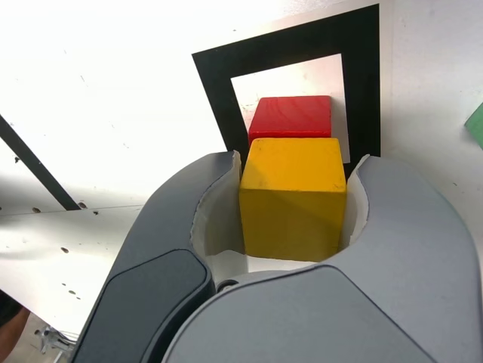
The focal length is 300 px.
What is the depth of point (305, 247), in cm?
11.8
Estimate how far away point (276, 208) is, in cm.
11.1
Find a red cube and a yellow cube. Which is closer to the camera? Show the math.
Red cube: at (290, 118), depth ≈ 15.0 cm
Yellow cube: at (292, 197), depth ≈ 10.8 cm
Comparison: 10.8 < 15.0
Closer to the camera: yellow cube
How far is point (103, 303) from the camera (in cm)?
6.5
